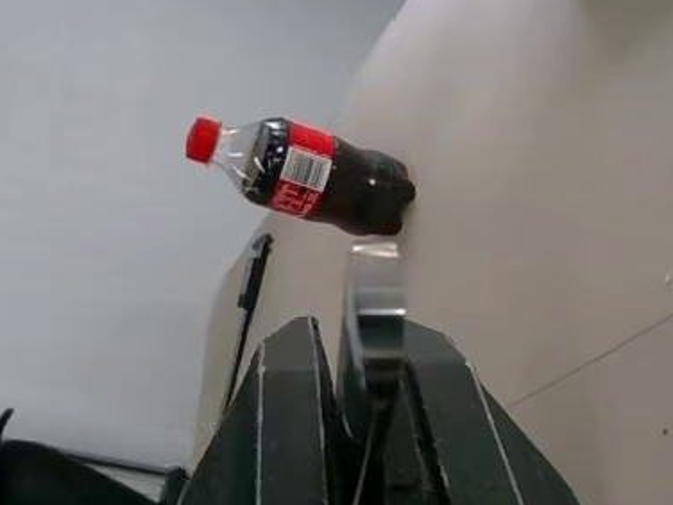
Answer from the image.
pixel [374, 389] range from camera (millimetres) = 64
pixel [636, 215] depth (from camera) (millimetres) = 296
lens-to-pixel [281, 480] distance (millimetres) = 61
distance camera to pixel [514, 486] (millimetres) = 64
